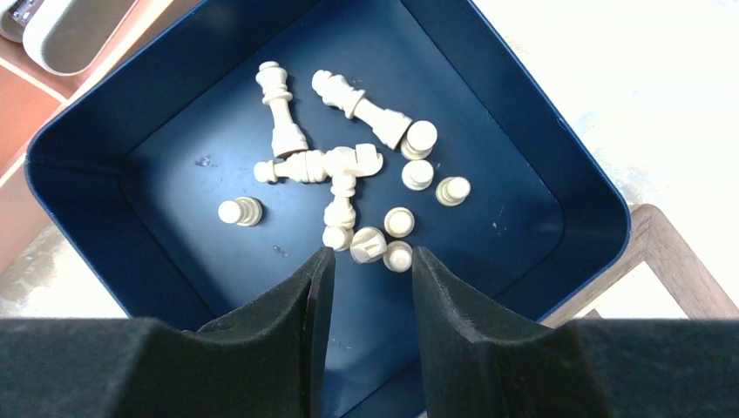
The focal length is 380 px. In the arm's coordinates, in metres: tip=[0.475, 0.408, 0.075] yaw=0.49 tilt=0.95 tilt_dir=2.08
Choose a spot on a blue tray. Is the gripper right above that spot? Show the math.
Blue tray: at (150, 151)
Spot straight below the gripper: (374, 251)
Gap right in the picture: about -0.123 m
Gap up in the picture: about 0.052 m
Picture right, in the arm's axes = (cos(yaw), sin(yaw)) = (cos(0.49), sin(0.49)) = (0.882, 0.471)
Picture up, in the arm's axes = (-sin(yaw), cos(yaw)) = (-0.471, 0.882)
Move = gap right * picture right + gap up * picture up = -0.123 * (0.882, 0.471) + 0.052 * (-0.471, 0.882) = (-0.133, -0.012) m
Goal = tip + move = (0.475, 0.408) + (-0.133, -0.012) = (0.342, 0.396) m
Distance to move = sqrt((-0.133)^2 + (-0.012)^2) = 0.134 m
Lined up (within 0.02 m)? 0.134 >= 0.02, so no
